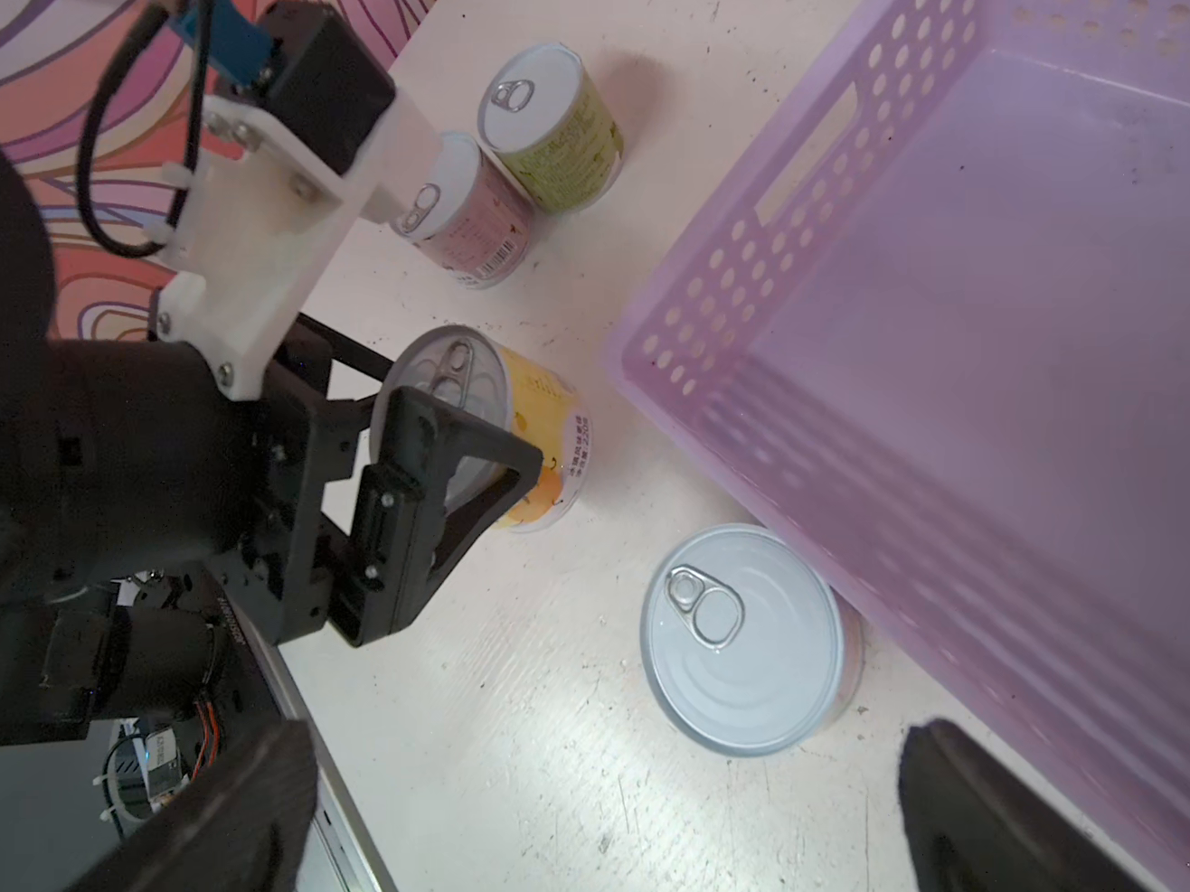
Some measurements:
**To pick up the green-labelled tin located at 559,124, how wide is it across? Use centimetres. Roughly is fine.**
8 cm.

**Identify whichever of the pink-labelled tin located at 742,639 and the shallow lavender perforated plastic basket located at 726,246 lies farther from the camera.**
The shallow lavender perforated plastic basket.

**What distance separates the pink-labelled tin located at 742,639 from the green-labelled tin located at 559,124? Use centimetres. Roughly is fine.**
28 cm.

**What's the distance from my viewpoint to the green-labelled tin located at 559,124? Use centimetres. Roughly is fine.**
36 cm.

